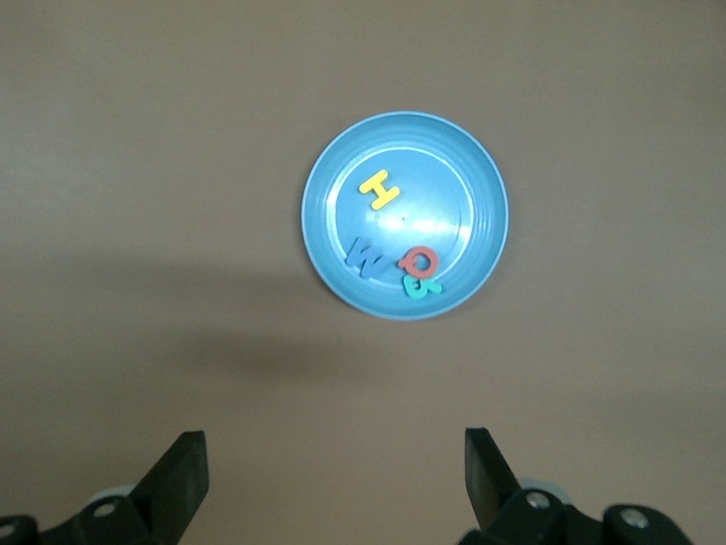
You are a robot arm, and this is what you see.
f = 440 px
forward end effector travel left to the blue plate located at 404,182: 28.5 centimetres
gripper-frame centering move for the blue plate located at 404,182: 5.2 centimetres to the right; 11.8 centimetres up
